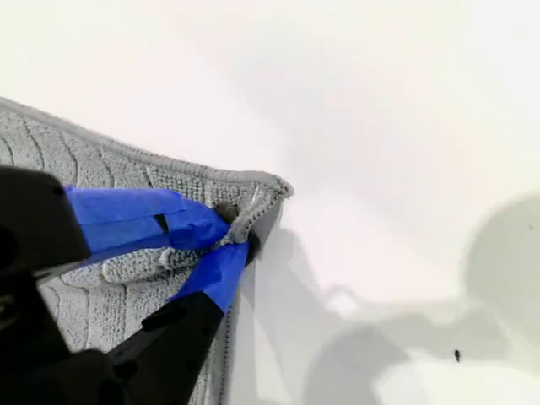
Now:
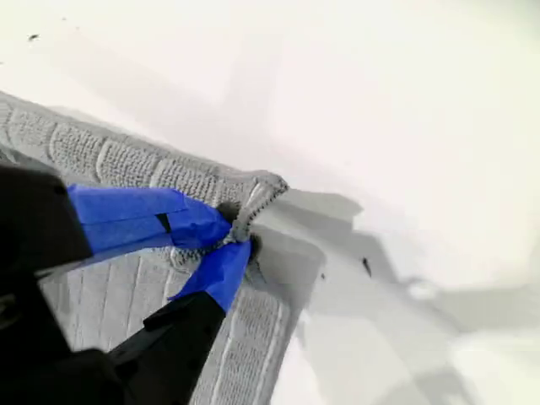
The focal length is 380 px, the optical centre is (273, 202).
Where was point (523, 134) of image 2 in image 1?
out of view
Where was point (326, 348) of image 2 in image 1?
out of view
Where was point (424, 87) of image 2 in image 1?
out of view
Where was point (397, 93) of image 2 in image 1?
out of view
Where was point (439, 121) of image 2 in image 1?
out of view
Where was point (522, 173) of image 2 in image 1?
out of view
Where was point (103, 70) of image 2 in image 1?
out of view
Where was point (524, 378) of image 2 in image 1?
out of view
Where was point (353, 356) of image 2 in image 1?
out of view
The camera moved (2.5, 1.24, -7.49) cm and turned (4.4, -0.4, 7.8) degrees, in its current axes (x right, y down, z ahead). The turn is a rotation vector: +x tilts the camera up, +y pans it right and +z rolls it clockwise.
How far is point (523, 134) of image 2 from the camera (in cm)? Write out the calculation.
Match in image 1: out of view, so can't triangulate
Depth by eye ≈ 14.1 cm
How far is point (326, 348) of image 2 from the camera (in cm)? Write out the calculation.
Match in image 1: out of view, so can't triangulate
Depth by eye ≈ 18.5 cm
